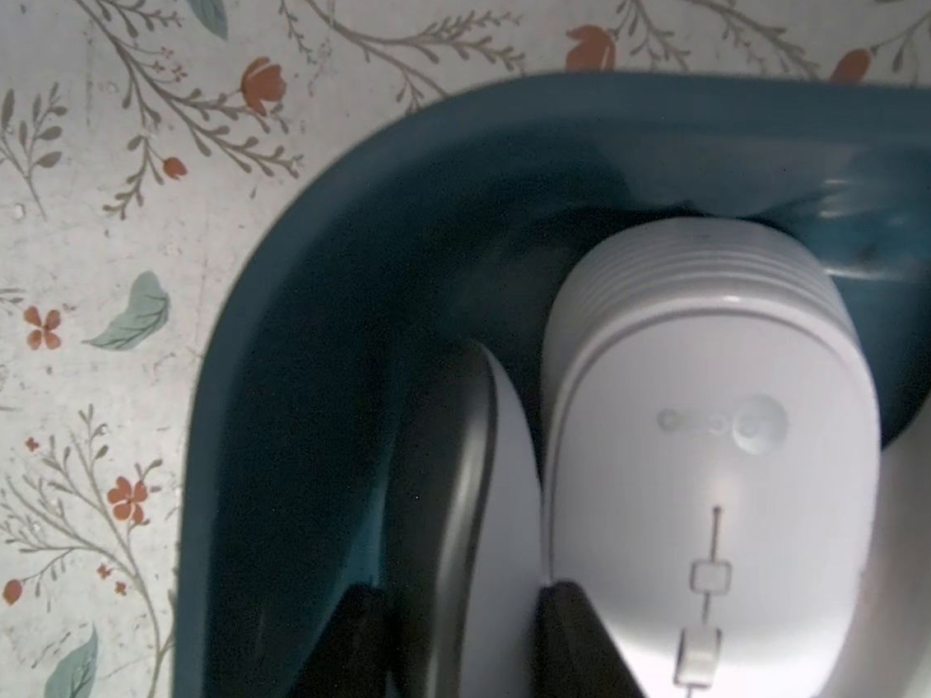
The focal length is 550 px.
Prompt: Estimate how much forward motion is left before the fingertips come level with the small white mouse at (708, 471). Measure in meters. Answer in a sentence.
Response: The axial distance from the jaws to the small white mouse at (708, 471) is 0.008 meters.

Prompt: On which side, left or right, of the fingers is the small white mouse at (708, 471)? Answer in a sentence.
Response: For alignment with the small white mouse at (708, 471), the direction of travel is right.

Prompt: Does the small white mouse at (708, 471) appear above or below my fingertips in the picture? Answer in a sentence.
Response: In the picture, the small white mouse at (708, 471) is above the fingertips.

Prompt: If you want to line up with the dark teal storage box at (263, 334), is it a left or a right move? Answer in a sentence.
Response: To line up with the dark teal storage box at (263, 334), the gripper must shift left.

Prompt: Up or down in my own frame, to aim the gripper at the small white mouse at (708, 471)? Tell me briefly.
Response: It's up.

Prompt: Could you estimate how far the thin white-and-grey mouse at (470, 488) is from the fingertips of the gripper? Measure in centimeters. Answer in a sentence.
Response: The distance from the fingertips to the thin white-and-grey mouse at (470, 488) is 2.9 centimeters.

